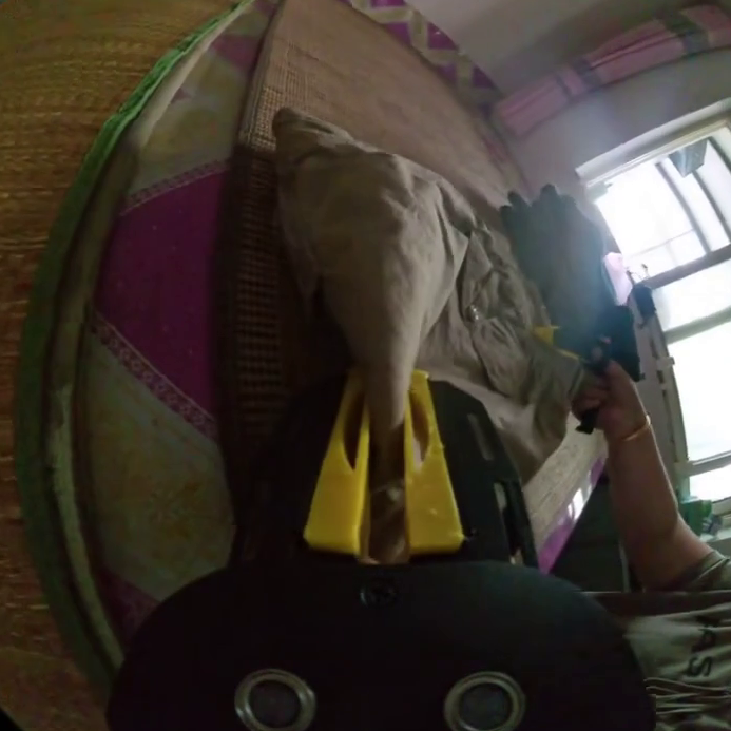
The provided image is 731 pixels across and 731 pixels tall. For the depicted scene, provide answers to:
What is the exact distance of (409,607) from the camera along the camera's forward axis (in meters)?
0.043

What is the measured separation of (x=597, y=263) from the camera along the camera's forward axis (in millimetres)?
502

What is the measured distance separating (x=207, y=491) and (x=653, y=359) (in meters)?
1.725

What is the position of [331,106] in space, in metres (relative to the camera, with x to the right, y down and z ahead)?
(-0.058, -0.373, 0.334)

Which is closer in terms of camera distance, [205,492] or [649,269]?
[205,492]

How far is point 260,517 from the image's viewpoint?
0.067 metres

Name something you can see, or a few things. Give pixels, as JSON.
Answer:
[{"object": "khaki pants", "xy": [407, 271]}]

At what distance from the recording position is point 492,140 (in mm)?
1072

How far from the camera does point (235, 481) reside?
0.132 meters

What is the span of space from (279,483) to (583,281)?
70.6cm

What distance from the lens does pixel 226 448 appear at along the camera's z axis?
134mm

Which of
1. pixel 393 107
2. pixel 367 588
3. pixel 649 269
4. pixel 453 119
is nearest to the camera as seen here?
pixel 367 588

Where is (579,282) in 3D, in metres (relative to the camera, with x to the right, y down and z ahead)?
(0.464, -0.184, 0.531)

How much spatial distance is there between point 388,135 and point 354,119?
75mm

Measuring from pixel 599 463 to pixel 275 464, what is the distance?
92.8 cm

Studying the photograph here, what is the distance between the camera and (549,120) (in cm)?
112.0

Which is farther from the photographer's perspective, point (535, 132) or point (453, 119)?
point (535, 132)

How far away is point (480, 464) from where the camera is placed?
0.077 metres
